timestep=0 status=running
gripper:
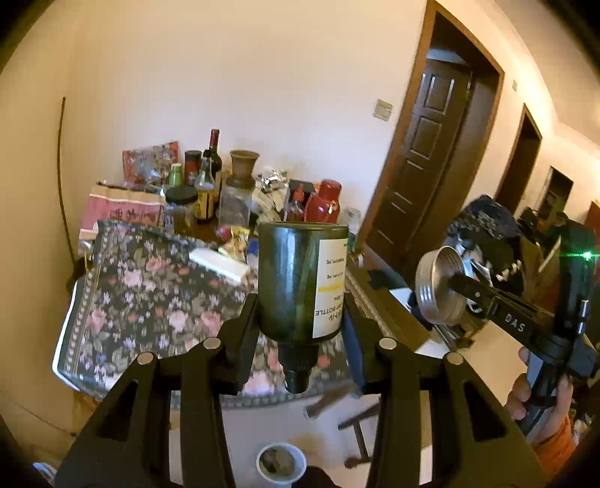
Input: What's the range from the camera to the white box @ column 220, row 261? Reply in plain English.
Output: The white box @ column 220, row 261 sits 21.4 inches from the camera.
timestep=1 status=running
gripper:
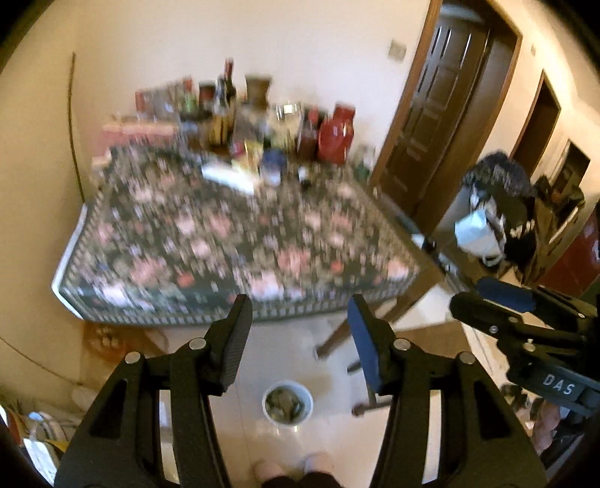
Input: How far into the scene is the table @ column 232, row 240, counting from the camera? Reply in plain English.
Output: The table @ column 232, row 240 is at a depth of 16.0 inches.
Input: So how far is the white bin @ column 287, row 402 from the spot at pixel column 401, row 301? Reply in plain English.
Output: The 3D distance between the white bin @ column 287, row 402 and the spot at pixel column 401, row 301 comes to 23.9 inches.
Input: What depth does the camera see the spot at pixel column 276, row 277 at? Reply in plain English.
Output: Looking through the camera, the spot at pixel column 276, row 277 is about 14.5 inches away.
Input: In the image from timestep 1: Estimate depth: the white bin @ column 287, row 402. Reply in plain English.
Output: Seen from the camera, the white bin @ column 287, row 402 lies at a depth of 30.0 inches.
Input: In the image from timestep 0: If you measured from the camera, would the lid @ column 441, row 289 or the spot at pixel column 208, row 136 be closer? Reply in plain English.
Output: The nearer to the camera, of the lid @ column 441, row 289 and the spot at pixel column 208, row 136, is the lid @ column 441, row 289.
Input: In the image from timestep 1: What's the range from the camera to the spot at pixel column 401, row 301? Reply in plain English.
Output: Looking through the camera, the spot at pixel column 401, row 301 is about 32.3 inches away.
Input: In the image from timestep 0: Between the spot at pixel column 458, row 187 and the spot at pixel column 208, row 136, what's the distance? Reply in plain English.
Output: distance from the spot at pixel column 458, row 187 to the spot at pixel column 208, row 136 is roughly 64.4 inches
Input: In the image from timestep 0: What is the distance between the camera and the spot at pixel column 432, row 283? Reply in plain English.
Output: The scene depth at the spot at pixel column 432, row 283 is 6.3 inches.
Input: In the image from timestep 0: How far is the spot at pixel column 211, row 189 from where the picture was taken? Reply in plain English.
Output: Along the camera's viewing axis, the spot at pixel column 211, row 189 is 25.6 inches out.
